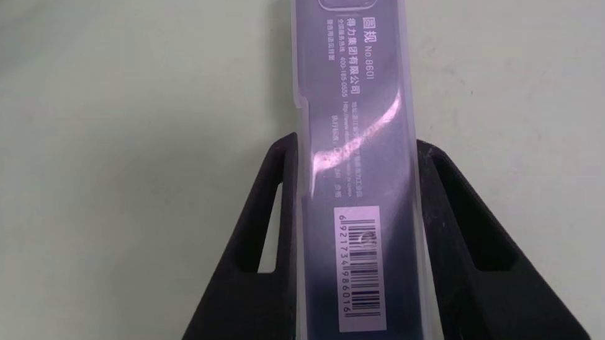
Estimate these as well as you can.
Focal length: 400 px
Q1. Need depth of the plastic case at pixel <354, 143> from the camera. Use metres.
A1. Roughly 0.155 m from the viewpoint.

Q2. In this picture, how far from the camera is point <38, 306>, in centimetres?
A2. Roughly 15.1 cm.

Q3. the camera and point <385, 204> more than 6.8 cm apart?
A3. Yes

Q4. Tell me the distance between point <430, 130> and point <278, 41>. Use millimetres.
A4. Estimated: 67 mm.

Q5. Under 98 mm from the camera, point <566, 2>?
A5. No

